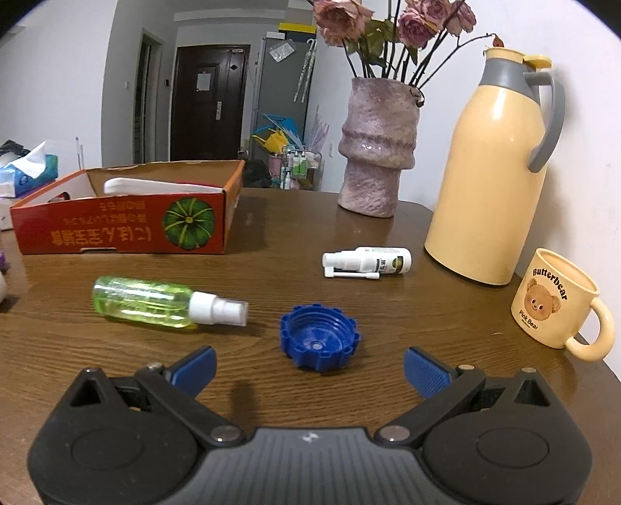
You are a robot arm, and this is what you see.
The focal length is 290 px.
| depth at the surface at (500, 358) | 207 mm |
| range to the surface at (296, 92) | 2435 mm |
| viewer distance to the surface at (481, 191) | 283 mm |
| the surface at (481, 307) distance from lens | 276 mm |
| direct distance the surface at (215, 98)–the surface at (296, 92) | 2005 mm |
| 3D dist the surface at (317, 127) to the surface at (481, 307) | 2178 mm |
